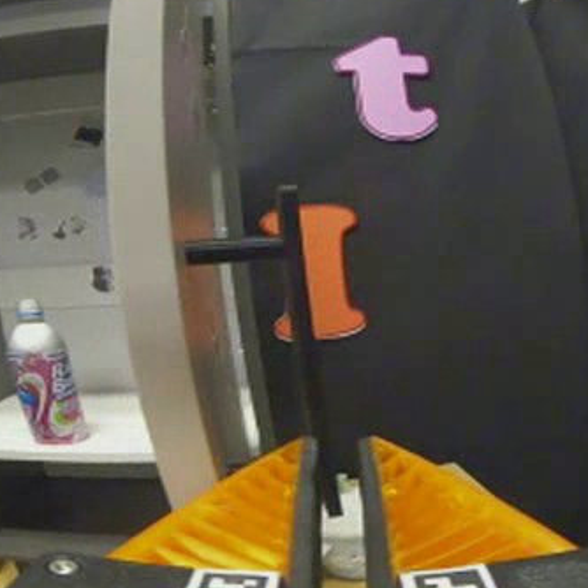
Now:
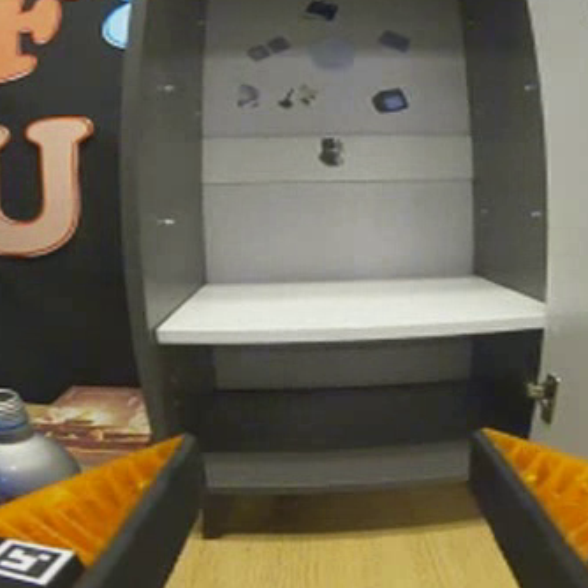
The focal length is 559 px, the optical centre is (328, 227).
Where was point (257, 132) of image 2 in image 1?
[37, 263]
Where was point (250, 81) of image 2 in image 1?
[28, 214]
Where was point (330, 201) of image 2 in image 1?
[103, 321]
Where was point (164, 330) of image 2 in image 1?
out of view
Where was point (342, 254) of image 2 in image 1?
[120, 369]
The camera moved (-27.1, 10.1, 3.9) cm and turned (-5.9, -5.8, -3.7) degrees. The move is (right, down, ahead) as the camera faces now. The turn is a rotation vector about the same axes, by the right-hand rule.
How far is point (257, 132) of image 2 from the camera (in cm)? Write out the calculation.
In image 1: (37, 263)
Lens distortion: too large to triangulate
Depth by eye ≈ 78.9 cm
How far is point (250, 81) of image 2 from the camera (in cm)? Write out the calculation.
In image 1: (28, 214)
Lens distortion: too large to triangulate
Depth by eye ≈ 78.5 cm
